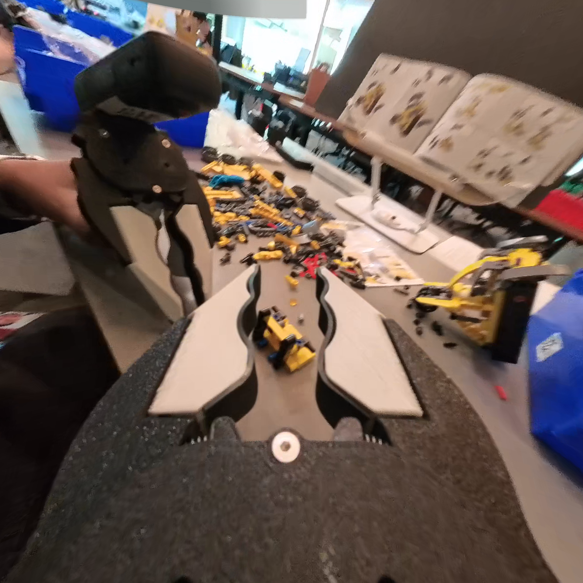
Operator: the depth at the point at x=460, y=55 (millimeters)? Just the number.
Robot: 386
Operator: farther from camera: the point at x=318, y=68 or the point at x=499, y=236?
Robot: point at x=499, y=236
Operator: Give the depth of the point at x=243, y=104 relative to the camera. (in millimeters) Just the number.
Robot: 3211
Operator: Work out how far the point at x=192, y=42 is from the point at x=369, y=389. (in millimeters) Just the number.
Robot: 1091
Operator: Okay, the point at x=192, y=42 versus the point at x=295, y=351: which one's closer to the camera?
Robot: point at x=295, y=351
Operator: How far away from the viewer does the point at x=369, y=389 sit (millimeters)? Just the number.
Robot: 68
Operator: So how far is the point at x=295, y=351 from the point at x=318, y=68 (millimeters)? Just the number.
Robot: 2616
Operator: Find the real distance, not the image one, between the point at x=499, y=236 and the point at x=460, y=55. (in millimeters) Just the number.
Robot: 4413
